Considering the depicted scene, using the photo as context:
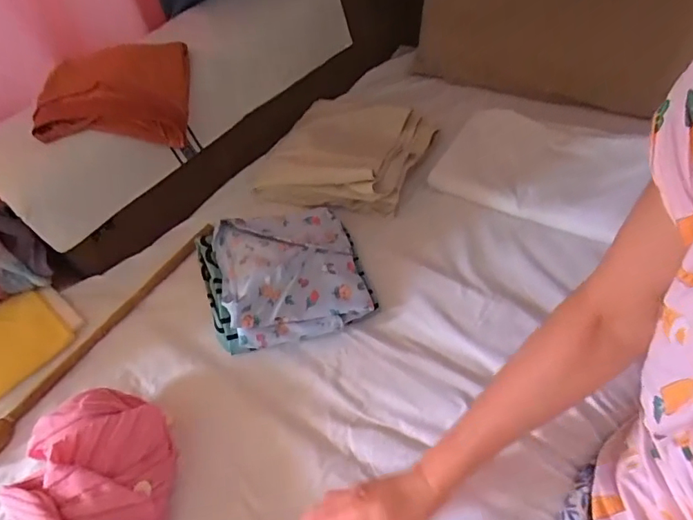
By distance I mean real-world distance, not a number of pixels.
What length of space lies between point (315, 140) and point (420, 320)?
364mm

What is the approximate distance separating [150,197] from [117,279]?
146 mm

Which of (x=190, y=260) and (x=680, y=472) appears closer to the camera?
(x=680, y=472)

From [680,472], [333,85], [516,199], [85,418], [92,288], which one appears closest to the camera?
[680,472]

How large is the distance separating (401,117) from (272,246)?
1.362 feet

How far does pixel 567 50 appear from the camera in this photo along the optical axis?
3.554 ft

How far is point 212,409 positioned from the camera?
23.07 inches

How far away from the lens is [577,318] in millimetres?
425

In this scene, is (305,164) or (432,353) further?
(305,164)

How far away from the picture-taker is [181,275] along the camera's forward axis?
2.384ft

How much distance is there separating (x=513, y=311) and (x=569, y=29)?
77.9 cm

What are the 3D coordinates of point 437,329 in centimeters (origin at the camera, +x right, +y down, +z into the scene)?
(12.6, 9.5, 64.9)

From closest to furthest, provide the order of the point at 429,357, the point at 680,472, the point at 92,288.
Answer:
1. the point at 680,472
2. the point at 429,357
3. the point at 92,288

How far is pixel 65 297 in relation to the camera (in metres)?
0.695

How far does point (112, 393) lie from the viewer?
0.563 m

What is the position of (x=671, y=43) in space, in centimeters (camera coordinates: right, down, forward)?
(71.7, -47.6, 106.1)

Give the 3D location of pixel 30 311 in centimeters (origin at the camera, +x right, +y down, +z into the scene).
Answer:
(-44.1, 7.1, 64.6)

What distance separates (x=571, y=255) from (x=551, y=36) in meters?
0.641

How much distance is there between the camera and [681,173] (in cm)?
29.8

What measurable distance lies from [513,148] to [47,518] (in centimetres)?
83.6

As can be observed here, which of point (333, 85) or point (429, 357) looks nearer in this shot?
point (429, 357)

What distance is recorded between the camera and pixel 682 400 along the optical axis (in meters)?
0.364

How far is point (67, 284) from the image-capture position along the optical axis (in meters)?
0.730
